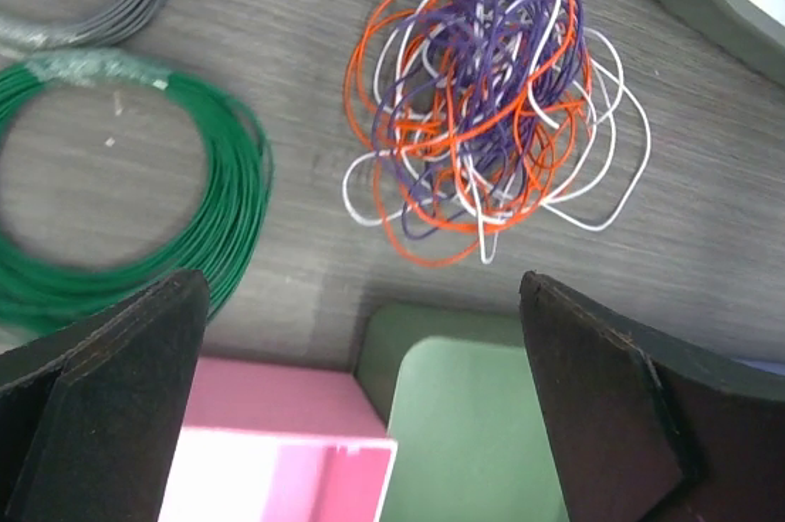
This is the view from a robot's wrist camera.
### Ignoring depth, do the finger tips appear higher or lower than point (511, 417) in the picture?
In the picture, the finger tips appear higher than point (511, 417).

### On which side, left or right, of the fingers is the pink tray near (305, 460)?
left

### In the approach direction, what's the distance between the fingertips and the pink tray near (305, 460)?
The pink tray near (305, 460): 7 millimeters.

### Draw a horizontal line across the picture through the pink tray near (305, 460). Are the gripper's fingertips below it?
No.

